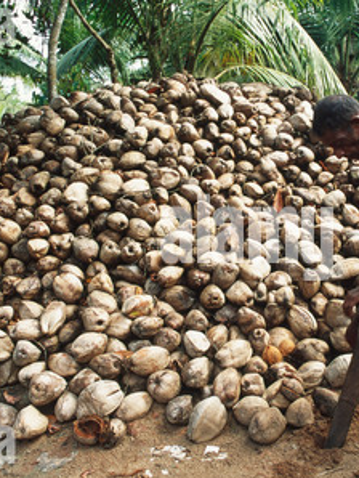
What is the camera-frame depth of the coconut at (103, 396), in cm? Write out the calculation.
Edge pixels: (77, 398), (123, 398)
Physical span across the line of sight ~ 21.6 cm
Apparent span = 123 - 77 = 46 px
Focal length ~ 470 px
Distance = focal length * physical span / apparent span = 470 * 21.6 / 46 = 220.7 cm
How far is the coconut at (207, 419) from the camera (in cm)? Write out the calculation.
Edge pixels: (207, 397), (207, 442)
Physical span across the line of sight ~ 20.3 cm
Apparent span = 442 - 397 = 45 px
Distance = focal length * physical span / apparent span = 470 * 20.3 / 45 = 212.0 cm
